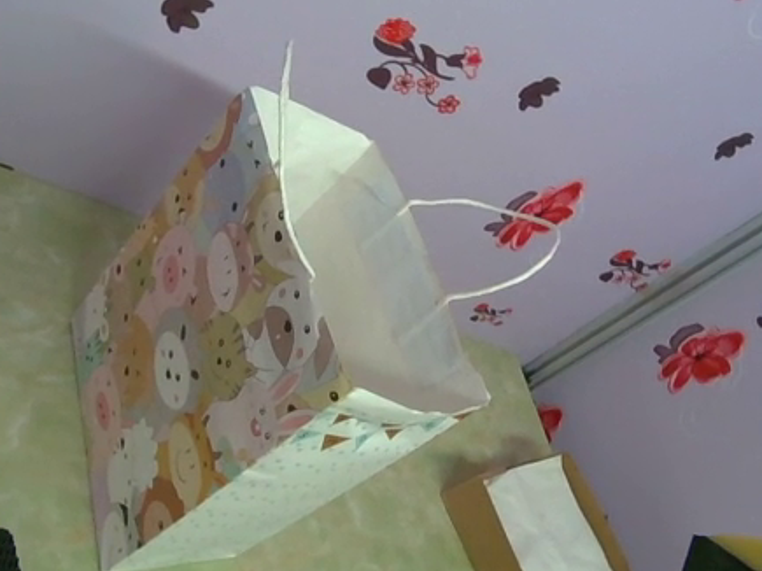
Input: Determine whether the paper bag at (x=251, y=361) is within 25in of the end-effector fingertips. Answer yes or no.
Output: Yes
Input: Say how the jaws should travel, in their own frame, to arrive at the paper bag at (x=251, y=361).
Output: 2.1in to the left / 5.3in down / 9.5in forward
